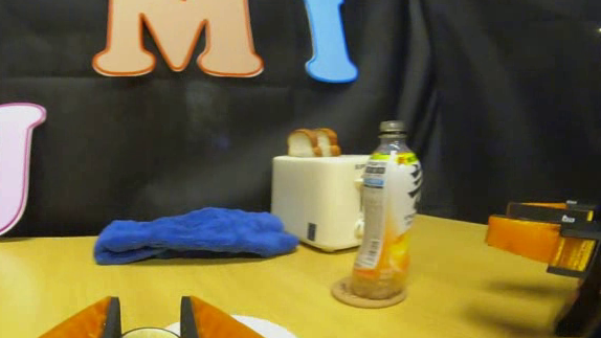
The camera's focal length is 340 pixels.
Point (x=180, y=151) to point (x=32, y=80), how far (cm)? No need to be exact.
~37 cm
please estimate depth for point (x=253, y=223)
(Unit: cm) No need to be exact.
~59 cm
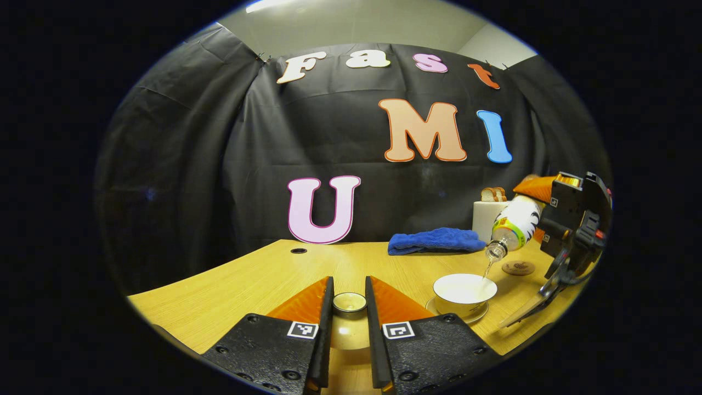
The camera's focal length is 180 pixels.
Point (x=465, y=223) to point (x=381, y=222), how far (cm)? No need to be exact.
~40 cm
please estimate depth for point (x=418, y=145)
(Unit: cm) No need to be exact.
~68 cm
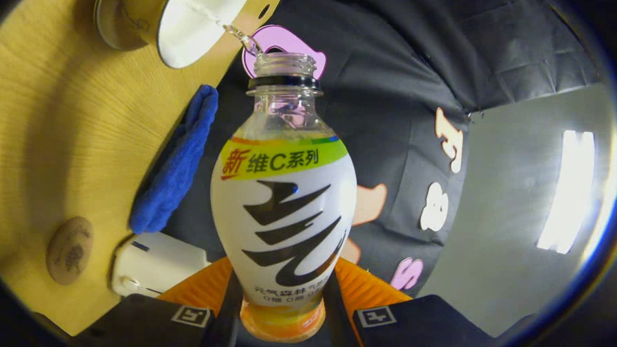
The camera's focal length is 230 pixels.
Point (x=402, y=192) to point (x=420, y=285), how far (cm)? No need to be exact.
~74 cm
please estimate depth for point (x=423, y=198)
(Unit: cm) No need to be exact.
~96 cm
